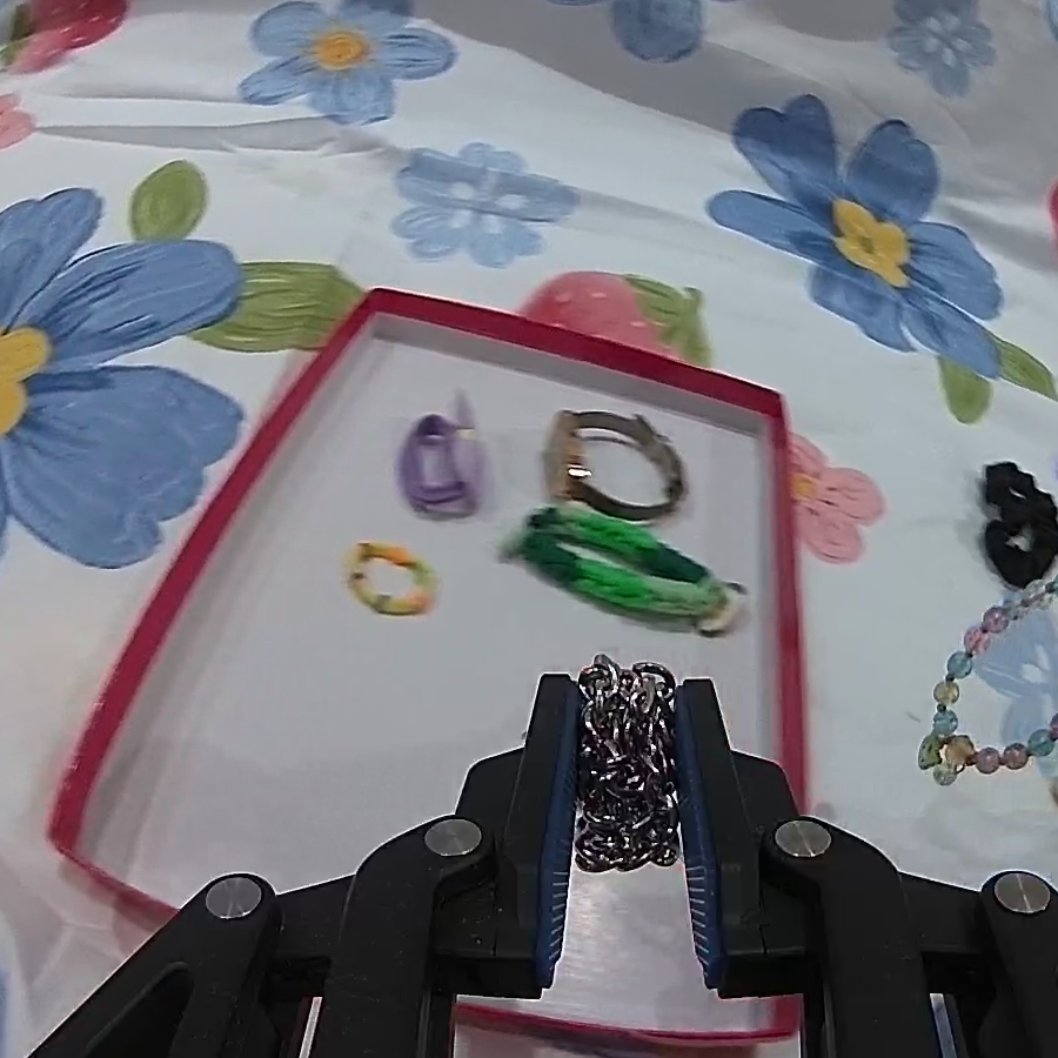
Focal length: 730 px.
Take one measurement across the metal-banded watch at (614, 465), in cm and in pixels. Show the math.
Real size ~ 6.4 cm
Opposite edges: (543, 457), (684, 473)
Size in the image = sqrt((684 - 543)**2 + (473 - 457)**2) = 142 px
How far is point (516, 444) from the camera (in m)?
0.320
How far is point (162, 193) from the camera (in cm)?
32.7
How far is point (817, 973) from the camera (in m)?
0.060
